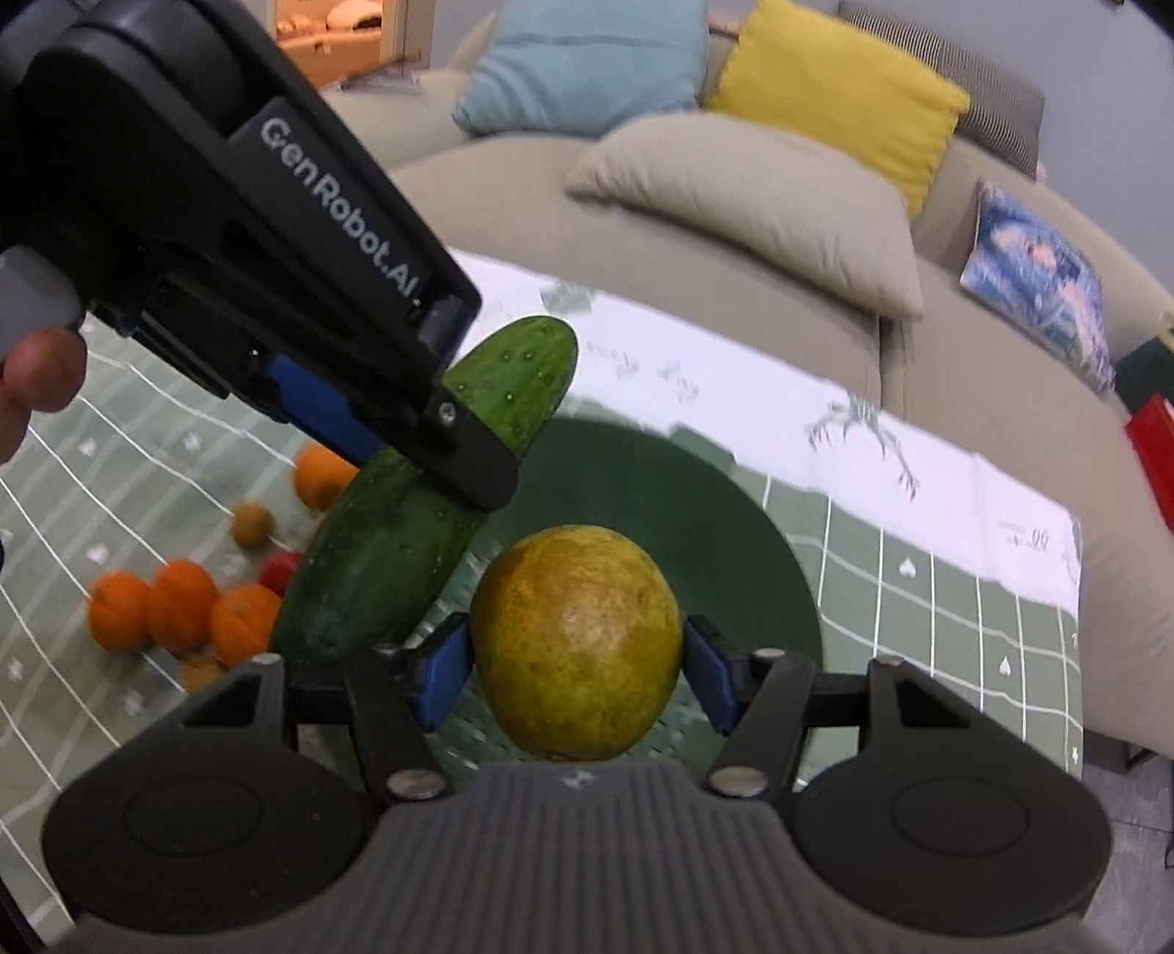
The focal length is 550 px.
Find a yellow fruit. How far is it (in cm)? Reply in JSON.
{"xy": [572, 617], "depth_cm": 11.1}
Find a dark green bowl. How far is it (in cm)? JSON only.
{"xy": [719, 551], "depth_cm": 23.4}
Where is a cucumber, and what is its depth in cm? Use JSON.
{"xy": [389, 544], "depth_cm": 12.2}
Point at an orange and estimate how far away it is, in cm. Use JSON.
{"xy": [185, 591], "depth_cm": 20.4}
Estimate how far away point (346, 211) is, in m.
0.06
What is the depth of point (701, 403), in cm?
39.6
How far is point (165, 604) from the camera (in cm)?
20.1
